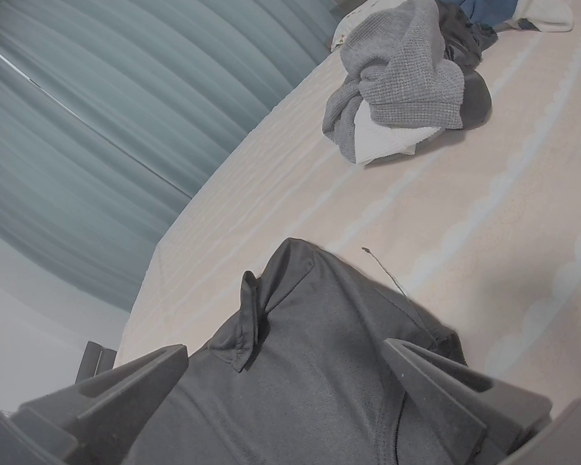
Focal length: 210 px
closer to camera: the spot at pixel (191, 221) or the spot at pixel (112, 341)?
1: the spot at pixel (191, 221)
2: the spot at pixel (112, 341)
1: the spot at pixel (191, 221)

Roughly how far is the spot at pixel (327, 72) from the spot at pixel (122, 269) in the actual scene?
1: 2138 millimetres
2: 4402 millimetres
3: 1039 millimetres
1: 2138 millimetres

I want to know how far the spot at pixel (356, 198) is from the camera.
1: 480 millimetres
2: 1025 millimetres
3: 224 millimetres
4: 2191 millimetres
3: 224 millimetres

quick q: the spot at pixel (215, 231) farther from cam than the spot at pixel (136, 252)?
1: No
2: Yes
1: No

